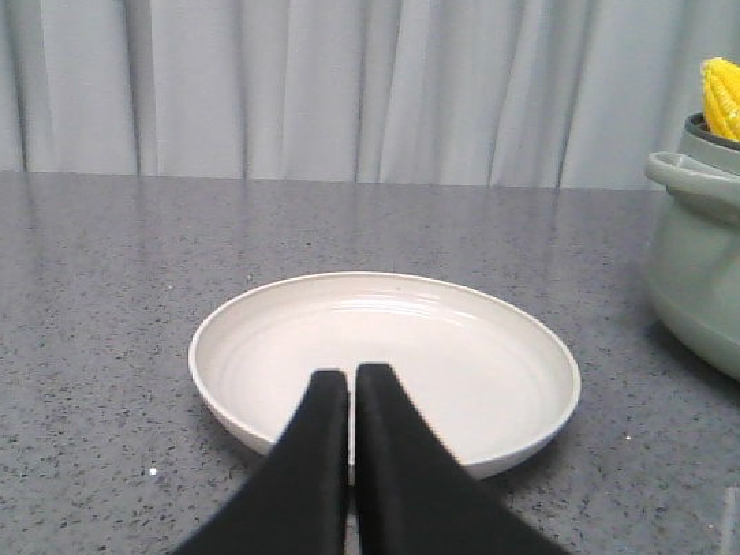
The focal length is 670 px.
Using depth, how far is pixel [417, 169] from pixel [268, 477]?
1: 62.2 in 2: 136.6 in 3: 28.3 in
3
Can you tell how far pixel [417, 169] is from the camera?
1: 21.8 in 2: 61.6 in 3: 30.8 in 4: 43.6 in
3
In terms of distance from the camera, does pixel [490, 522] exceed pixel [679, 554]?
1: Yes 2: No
2
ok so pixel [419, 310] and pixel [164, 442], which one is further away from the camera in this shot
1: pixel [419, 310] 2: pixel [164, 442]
1
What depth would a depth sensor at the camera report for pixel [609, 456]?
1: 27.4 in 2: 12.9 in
2
